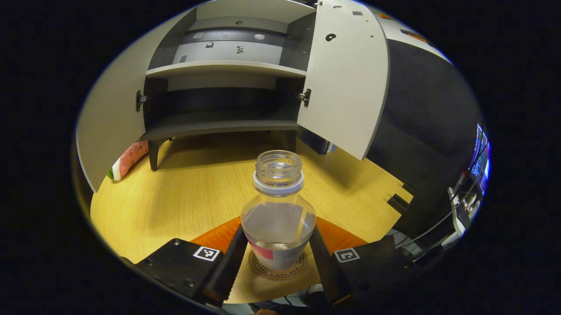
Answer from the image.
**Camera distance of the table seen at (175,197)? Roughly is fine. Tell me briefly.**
25 centimetres, roughly.

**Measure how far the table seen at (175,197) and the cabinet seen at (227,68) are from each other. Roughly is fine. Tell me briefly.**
About 40 centimetres.

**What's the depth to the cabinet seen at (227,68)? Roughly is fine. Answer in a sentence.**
It's 28 centimetres away.

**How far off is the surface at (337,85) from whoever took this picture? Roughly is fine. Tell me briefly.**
Somewhere near 26 centimetres.

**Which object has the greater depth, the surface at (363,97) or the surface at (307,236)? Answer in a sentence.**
That's the surface at (363,97).

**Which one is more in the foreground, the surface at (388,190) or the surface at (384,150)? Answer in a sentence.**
I'd say the surface at (388,190).

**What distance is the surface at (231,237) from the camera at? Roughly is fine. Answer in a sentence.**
Its depth is about 10 centimetres.

